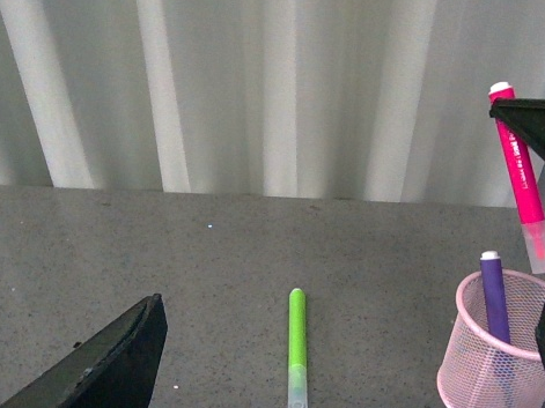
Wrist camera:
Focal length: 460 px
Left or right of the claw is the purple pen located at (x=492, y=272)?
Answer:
Right.
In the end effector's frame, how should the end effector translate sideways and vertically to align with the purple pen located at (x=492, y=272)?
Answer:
0.133 m right, 0.141 m down.
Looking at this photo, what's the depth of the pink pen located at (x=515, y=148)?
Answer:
0.294 m.
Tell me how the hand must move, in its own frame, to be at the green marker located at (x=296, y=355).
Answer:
0.016 m left, 0.237 m down, 0.213 m forward.
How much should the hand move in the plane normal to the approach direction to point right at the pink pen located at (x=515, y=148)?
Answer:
0.126 m right, 0.039 m down.
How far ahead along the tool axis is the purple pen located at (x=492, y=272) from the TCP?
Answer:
0.205 m.
